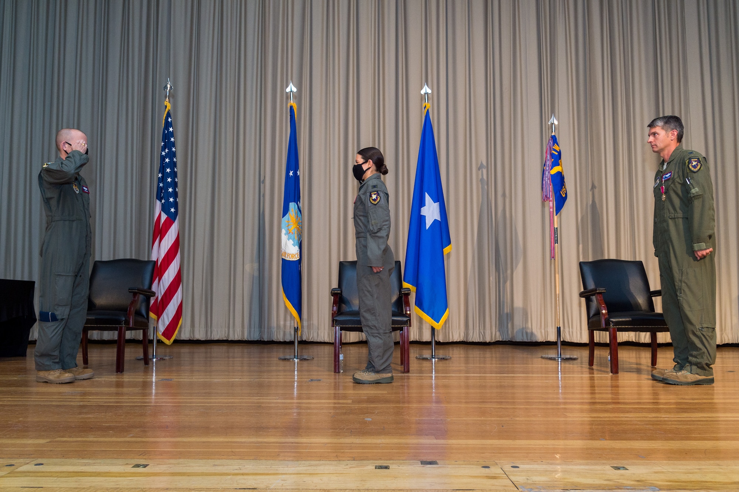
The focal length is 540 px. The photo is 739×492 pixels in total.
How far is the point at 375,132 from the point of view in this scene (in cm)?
661

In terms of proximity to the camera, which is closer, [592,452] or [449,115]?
[592,452]

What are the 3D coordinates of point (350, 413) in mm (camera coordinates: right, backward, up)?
(-89, -2480, -773)

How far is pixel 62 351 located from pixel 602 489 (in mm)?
3403

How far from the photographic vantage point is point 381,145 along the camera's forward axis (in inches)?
260

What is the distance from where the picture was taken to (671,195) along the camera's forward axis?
3.55m

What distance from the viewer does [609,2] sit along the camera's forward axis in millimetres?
6711

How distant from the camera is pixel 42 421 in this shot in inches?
91.4

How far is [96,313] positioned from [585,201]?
5.34 m

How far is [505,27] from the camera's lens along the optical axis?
6719mm

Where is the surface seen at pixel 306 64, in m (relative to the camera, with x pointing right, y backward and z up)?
(-0.79, -6.72, 2.27)

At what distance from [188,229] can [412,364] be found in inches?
138

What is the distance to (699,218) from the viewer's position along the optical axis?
3.34m

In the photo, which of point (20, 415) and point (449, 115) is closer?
point (20, 415)

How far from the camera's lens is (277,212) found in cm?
659

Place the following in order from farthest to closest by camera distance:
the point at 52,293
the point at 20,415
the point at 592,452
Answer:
the point at 52,293
the point at 20,415
the point at 592,452

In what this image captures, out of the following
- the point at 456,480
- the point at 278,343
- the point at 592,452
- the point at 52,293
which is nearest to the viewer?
the point at 456,480

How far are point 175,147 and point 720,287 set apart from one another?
6706mm

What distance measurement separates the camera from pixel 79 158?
3.42m

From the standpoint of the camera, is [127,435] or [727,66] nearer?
[127,435]

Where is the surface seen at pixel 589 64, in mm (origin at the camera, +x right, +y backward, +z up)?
(2712, -6637, 2241)

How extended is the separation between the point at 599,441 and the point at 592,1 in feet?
20.8

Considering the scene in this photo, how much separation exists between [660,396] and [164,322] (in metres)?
4.46
